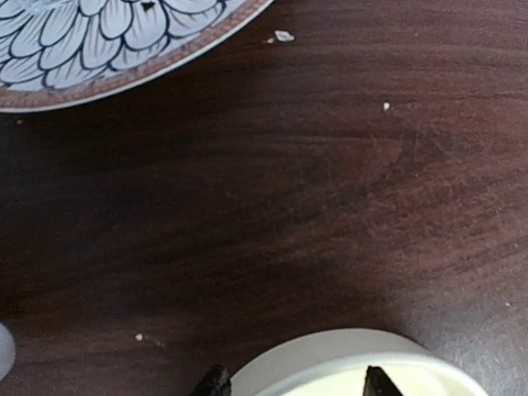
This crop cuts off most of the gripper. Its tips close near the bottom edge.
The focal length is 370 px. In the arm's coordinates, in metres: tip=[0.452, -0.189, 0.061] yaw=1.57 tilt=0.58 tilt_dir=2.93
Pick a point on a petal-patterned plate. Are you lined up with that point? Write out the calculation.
Petal-patterned plate: at (220, 4)
Spot straight below the gripper: (282, 344)
Error right in the picture ≈ -0.027 m
Error up in the picture ≈ 0.130 m
Picture right, in the arm's axes = (cos(yaw), sin(yaw)) = (cos(1.57), sin(1.57)) = (0.001, 1.000)
Picture up, in the arm's axes = (-sin(yaw), cos(yaw)) = (-1.000, 0.001)
Move = error right × picture right + error up × picture up = -0.027 × (0.001, 1.000) + 0.130 × (-1.000, 0.001) = (-0.130, -0.027) m
Goal = tip + move = (0.452, -0.189) + (-0.130, -0.027) = (0.322, -0.216) m
Distance to move = √((-0.130)² + (-0.027)²) = 0.133 m
Lined up (within 0.02 m)? 0.133 ≥ 0.02, so no
